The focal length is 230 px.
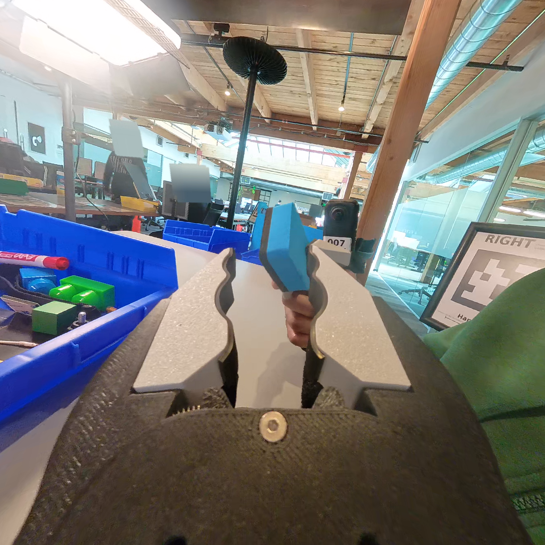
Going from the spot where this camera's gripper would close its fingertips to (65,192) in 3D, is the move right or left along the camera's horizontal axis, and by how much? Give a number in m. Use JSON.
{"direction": "left", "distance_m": 0.587}

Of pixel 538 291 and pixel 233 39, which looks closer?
pixel 538 291

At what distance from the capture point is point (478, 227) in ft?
2.02

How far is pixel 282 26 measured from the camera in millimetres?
1710

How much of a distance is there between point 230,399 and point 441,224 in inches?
170.65

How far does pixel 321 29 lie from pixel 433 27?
753mm

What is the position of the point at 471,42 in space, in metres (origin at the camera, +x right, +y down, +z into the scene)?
(1.580, -1.823, 1.814)

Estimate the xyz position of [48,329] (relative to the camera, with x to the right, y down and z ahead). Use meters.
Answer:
(-0.235, 0.060, 0.241)

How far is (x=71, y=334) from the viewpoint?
182 mm

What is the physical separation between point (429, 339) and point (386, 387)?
0.37m

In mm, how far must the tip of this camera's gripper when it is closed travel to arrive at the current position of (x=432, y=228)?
4514

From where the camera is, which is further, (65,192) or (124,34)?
(65,192)

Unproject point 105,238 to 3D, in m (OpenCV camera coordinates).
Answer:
(-0.228, -0.046, 0.311)

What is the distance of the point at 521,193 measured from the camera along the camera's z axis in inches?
118.76

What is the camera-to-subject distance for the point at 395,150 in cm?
154.4

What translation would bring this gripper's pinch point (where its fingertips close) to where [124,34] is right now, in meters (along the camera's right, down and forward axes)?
(-0.320, -0.498, 0.342)

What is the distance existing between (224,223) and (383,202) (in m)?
2.77

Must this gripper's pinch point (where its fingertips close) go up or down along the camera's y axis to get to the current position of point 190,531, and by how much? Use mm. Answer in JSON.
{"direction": "down", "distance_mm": 59}

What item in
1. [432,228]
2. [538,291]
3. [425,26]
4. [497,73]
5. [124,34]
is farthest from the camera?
[432,228]

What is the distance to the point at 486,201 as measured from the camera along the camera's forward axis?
245.6cm

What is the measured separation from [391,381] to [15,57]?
776.9cm

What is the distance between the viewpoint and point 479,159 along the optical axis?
120.94 inches

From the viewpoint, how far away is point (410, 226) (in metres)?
4.60

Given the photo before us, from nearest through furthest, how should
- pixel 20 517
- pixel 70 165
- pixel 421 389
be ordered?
pixel 421 389 → pixel 20 517 → pixel 70 165

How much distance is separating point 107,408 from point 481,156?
4.42m

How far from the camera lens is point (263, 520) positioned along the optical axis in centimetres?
3.9

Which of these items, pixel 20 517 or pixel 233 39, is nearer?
pixel 20 517
